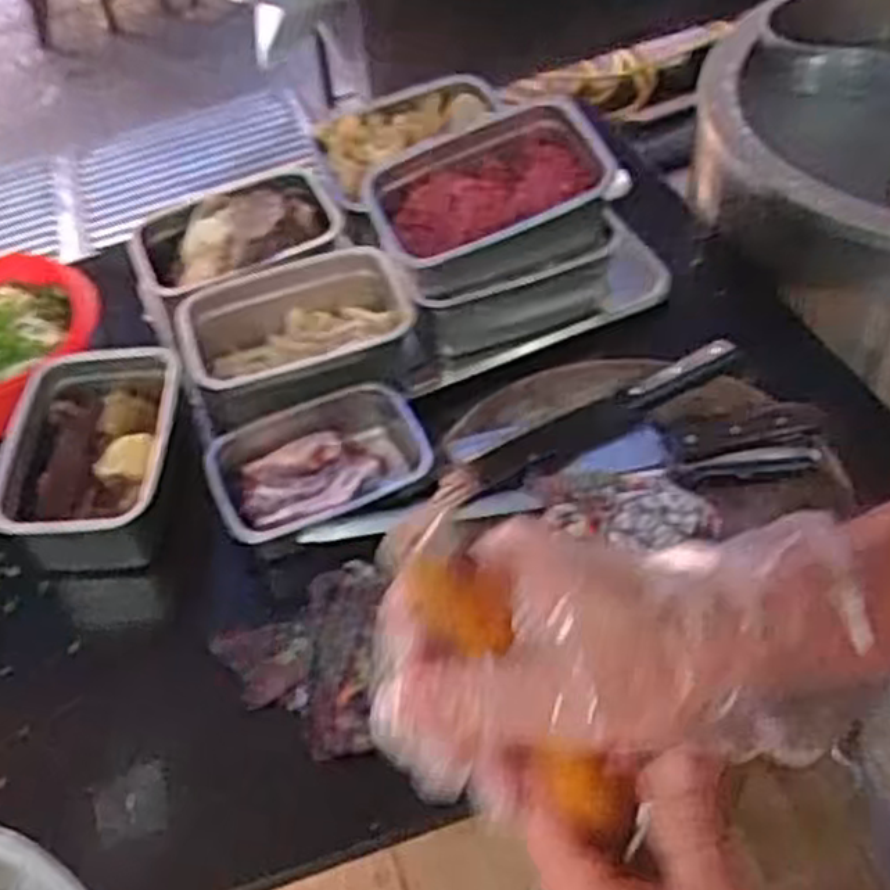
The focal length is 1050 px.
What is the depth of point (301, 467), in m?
0.930
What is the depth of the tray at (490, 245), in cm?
102.6
